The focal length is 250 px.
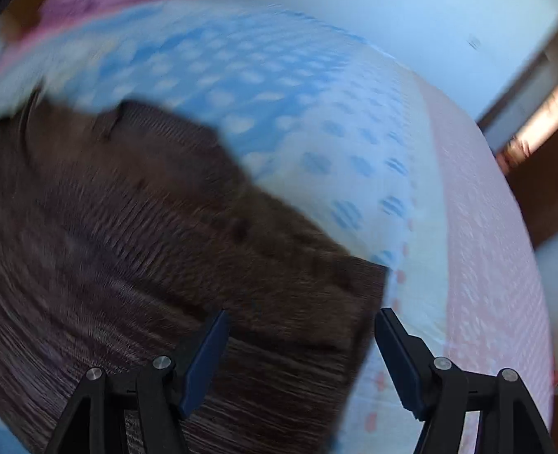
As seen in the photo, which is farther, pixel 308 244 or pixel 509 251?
pixel 509 251

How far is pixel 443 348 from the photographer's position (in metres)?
0.173

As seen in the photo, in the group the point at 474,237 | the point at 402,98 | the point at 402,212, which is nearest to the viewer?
the point at 402,212

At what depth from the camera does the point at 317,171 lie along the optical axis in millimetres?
236

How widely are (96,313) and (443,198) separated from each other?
0.394 metres

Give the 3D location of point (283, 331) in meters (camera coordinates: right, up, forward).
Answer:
(0.002, -0.061, 0.140)

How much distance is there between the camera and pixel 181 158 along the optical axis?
0.193m

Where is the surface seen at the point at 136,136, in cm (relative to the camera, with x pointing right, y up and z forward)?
(-13.2, 8.4, 19.6)

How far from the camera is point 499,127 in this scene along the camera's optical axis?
2.380 m

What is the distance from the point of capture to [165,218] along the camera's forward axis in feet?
0.519

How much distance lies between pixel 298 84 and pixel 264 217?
0.259 meters

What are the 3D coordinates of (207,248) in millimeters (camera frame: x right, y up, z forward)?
(-45, -13, 155)

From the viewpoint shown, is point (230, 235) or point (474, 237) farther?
point (474, 237)

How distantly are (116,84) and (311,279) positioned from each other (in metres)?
0.342

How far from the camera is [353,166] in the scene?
0.844ft

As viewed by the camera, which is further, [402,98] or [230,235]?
[402,98]

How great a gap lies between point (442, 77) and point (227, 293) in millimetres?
2117

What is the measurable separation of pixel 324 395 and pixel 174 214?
5.87 inches

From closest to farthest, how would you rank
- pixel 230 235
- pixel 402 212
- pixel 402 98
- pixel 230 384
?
pixel 230 384 < pixel 230 235 < pixel 402 212 < pixel 402 98

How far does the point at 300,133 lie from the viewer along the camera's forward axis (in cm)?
26.0

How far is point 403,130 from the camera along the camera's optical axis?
1.203 ft

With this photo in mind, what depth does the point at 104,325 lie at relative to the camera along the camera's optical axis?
0.112 meters

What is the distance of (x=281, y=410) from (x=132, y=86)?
0.369m
